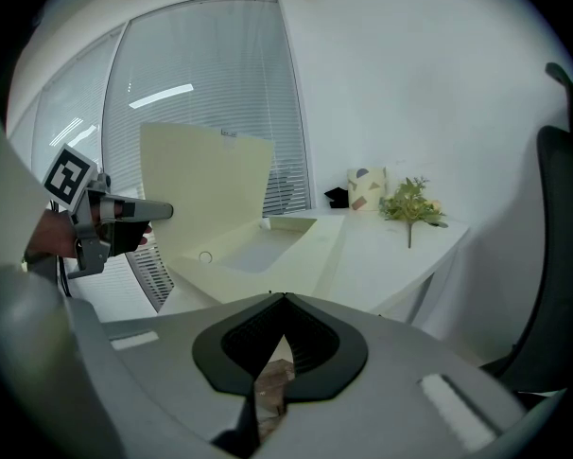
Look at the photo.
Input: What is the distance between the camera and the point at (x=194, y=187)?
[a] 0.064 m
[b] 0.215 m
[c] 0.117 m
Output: b
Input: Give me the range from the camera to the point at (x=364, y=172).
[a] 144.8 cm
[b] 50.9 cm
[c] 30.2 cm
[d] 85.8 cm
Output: b
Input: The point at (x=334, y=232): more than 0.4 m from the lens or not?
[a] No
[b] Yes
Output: a
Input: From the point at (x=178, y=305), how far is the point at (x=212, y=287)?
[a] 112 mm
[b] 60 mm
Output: a
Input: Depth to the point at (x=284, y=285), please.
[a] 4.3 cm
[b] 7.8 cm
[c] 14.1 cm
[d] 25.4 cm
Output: c
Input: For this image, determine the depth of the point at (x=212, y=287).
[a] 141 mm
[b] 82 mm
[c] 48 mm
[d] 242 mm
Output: a
